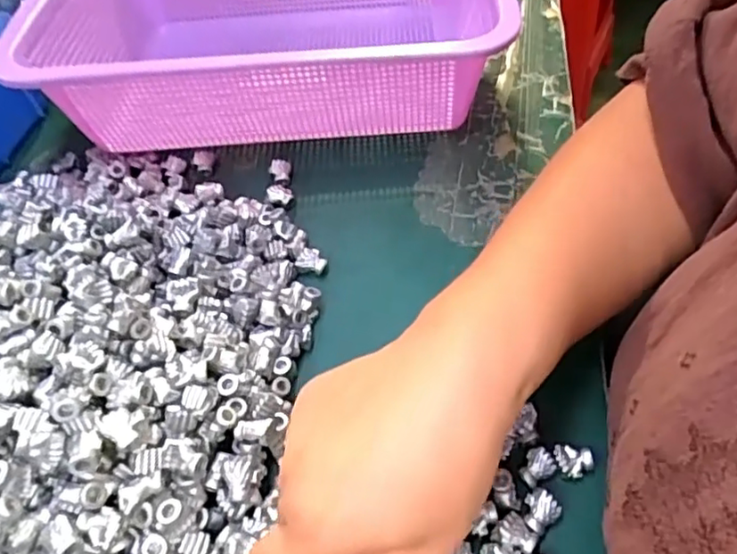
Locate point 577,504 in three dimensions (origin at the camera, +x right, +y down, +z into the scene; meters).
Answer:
(0.092, 0.100, 0.270)

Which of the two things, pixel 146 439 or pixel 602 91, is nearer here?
pixel 146 439

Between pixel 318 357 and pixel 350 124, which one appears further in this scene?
pixel 350 124

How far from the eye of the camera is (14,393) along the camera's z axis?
10.34 inches

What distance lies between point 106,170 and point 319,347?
0.557 feet

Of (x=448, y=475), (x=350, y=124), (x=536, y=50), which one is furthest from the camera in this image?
(x=536, y=50)

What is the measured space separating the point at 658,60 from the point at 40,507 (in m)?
0.314

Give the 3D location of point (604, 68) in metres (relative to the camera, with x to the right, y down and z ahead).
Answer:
(0.644, -0.568, 1.598)

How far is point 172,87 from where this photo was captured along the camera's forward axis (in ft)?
1.133

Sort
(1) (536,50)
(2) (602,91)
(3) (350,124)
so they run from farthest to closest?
(2) (602,91) > (1) (536,50) > (3) (350,124)

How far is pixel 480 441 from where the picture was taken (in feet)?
0.698

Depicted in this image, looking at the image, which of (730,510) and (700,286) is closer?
(730,510)

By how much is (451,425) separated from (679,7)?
8.56 inches

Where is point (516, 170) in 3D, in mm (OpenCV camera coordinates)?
(96, -68, 385)

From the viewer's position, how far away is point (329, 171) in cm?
40.1

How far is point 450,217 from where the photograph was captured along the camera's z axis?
0.372 m

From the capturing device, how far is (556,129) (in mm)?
410

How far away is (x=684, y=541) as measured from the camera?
0.193 meters

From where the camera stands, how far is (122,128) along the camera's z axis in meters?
0.384

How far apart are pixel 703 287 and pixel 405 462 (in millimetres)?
125

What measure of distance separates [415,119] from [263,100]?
0.305 feet

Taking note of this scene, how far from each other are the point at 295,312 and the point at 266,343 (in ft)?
0.085

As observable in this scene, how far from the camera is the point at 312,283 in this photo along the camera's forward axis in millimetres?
355
